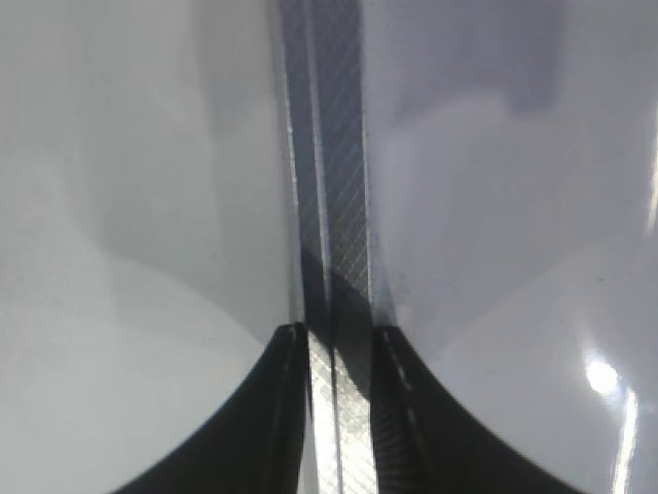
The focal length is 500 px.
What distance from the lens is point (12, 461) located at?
0.128m

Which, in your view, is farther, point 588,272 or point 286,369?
point 588,272

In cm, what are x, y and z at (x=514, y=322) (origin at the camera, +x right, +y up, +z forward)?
(4.7, -2.3, 12.9)

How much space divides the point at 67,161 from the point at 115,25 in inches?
1.18

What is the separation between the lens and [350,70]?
104 millimetres

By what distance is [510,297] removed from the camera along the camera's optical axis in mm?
127

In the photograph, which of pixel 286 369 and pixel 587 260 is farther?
pixel 587 260

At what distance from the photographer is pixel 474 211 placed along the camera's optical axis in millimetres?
118

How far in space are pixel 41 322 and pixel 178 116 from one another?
5.8 cm

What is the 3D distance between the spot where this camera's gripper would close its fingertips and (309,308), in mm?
15

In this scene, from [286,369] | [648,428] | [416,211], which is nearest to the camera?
[286,369]

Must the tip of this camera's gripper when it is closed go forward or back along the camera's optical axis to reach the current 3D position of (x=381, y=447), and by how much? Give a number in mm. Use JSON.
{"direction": "back", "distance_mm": 22}

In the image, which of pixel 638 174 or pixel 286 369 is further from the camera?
pixel 638 174

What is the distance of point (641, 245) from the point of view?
0.127 metres

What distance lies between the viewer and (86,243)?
0.114 metres

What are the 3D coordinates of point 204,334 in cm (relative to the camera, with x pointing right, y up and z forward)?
(-3.1, -2.6, 12.6)

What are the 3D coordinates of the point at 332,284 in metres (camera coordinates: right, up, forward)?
(0.001, -0.013, 0.119)

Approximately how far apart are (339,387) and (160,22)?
0.305 ft

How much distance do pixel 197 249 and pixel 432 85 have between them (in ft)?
0.212

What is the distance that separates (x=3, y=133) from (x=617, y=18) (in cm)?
12.9

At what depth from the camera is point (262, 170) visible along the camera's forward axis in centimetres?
11.5

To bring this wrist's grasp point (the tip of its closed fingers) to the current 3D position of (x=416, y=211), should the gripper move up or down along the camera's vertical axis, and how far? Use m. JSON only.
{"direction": "up", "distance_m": 0.036}

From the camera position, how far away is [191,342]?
0.415 ft

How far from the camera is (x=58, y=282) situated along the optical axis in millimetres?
116

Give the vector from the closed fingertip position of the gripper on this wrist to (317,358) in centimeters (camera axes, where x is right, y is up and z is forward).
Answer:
(-0.5, 0.0, 0.5)

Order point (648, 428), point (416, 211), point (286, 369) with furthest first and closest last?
point (648, 428) > point (416, 211) > point (286, 369)
